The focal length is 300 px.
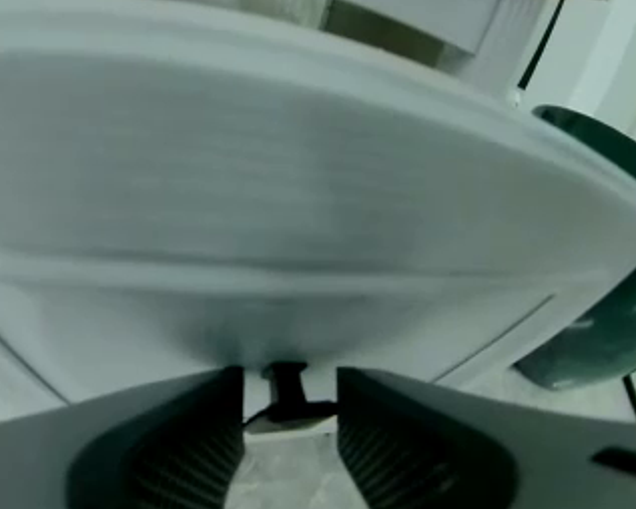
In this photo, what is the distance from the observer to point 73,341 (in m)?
0.08

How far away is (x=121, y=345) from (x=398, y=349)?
9.8cm

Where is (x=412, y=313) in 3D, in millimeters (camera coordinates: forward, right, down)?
(102, 32, 20)

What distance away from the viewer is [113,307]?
0.07m

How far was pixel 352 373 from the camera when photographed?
0.10 m

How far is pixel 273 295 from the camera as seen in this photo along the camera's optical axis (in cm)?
7.9

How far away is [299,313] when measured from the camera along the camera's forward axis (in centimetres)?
8.8

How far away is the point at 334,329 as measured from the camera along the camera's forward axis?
98 millimetres

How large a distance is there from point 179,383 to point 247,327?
0.092 feet

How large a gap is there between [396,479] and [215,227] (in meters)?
0.09

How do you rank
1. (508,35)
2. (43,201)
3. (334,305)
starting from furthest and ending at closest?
(508,35), (334,305), (43,201)

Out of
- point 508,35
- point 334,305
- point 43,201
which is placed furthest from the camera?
point 508,35

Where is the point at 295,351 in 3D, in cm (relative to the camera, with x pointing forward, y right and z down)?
(10.1, -0.7, 3.3)

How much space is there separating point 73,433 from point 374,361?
0.327 ft

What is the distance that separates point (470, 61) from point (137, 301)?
261mm

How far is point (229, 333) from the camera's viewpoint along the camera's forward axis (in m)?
0.09

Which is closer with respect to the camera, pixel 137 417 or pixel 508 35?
pixel 137 417

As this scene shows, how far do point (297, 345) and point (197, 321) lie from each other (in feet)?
0.11

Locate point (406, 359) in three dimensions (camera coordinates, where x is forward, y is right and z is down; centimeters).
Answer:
(12.2, 3.7, 4.4)

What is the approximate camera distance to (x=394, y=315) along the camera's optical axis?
10.0cm

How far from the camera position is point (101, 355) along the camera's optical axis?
86 millimetres

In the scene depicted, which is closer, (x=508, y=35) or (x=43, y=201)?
(x=43, y=201)

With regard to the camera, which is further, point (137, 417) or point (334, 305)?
point (334, 305)
